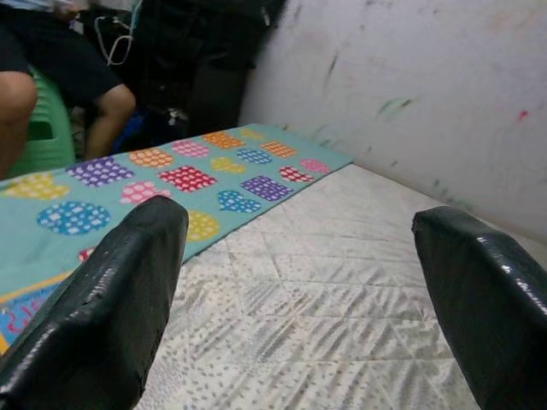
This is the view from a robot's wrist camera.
which is nearer, pixel <447, 268> or pixel <226, 284> -> Closer: pixel <447, 268>
Estimate the camera's range to pixel <349, 177>. Report lengths in inches. -> Estimated at 53.7 inches.
pixel <61, 16> vs pixel <26, 201>, which is further away -> Pixel <61, 16> is the farther one.
Now find how far pixel <456, 13> is from pixel <349, 177>. Report lengths in inches. -> That's roughly 26.8 inches.
Can you tell how far pixel <226, 251> is from the camera? Report lengths in inches. -> 30.2 inches, roughly.
How far off is pixel <456, 13> from whoever took this picture? Report lengths in inches. -> Close to 48.0 inches.
Distance, pixel <61, 16> to pixel <226, 251>? Report lengths in inches. -> Straight line: 42.4 inches.
